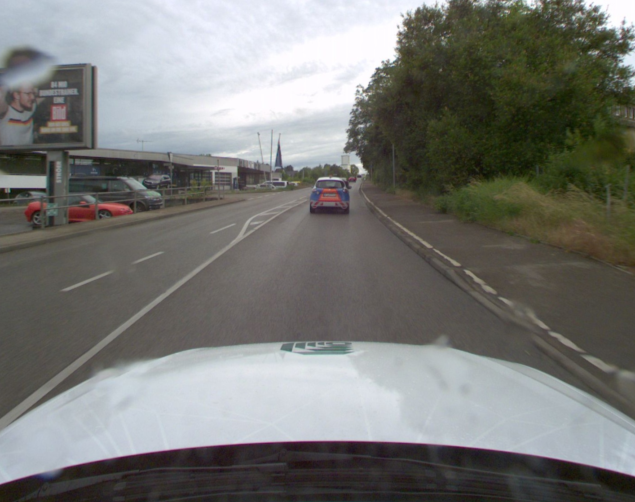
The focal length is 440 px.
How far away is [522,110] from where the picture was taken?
1566 cm

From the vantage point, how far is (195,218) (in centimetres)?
1643

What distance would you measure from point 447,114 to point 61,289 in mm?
15436

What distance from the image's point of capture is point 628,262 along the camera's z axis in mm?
6922

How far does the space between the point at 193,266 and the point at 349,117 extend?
4411cm

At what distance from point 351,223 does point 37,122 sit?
1104cm

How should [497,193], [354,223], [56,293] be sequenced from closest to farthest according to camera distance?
[56,293]
[497,193]
[354,223]

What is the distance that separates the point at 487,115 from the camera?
18.0 metres

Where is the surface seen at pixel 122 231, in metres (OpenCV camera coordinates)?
(-5.59, -0.57, 12.45)

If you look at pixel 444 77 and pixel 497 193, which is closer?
pixel 497 193

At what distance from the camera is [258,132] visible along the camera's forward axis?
5022 centimetres

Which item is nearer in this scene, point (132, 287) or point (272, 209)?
point (132, 287)

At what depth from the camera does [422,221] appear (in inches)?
539

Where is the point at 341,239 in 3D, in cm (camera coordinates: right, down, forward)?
(58, -32, 1091)

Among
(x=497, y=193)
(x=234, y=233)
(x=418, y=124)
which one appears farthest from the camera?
(x=418, y=124)

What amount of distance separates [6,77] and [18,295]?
1223 cm

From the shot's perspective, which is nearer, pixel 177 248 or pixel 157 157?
pixel 177 248

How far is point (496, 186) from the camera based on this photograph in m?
13.0

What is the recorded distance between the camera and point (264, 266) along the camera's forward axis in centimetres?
761

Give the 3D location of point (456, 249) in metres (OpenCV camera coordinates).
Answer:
(2.67, -0.06, 8.54)

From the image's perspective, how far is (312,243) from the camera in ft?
33.4

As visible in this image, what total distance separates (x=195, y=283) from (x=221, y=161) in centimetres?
6931

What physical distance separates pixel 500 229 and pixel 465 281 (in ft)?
17.3
